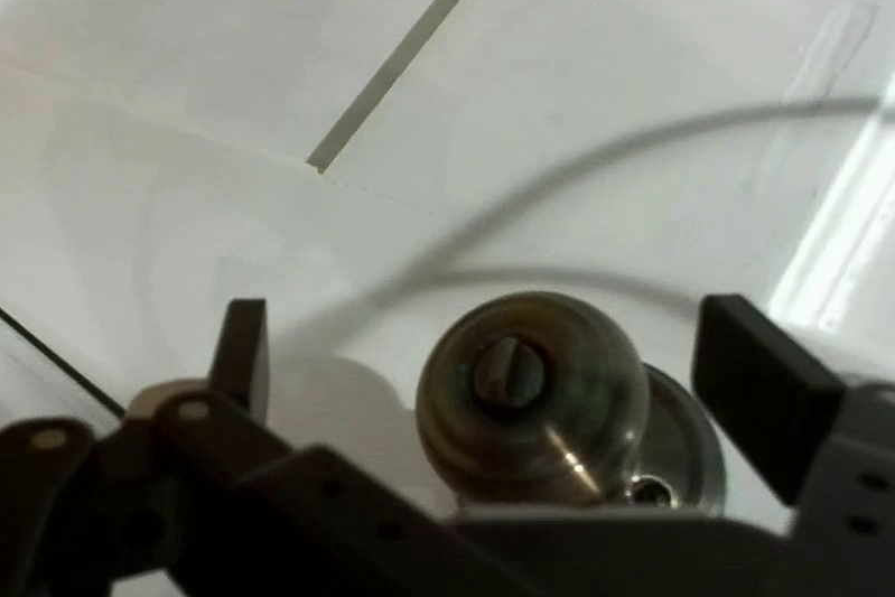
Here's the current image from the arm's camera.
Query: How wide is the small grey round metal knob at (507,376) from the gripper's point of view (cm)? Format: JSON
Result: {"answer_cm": 1.7}
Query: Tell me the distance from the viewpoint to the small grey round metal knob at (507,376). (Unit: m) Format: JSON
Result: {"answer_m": 0.179}
